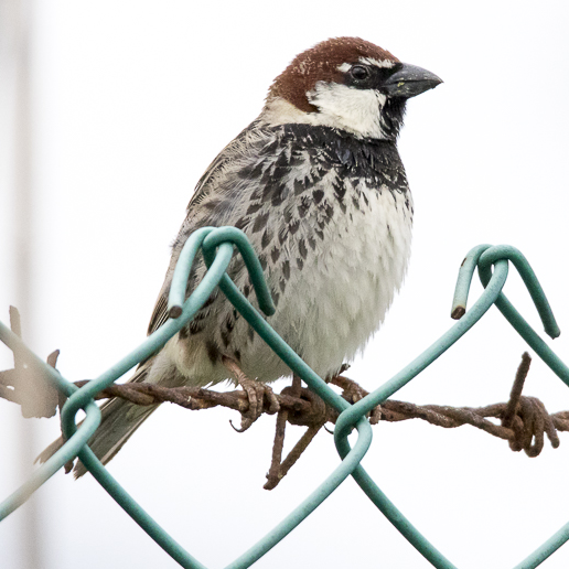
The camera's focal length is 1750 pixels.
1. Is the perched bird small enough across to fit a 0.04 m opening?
no
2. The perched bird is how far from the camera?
0.402 m
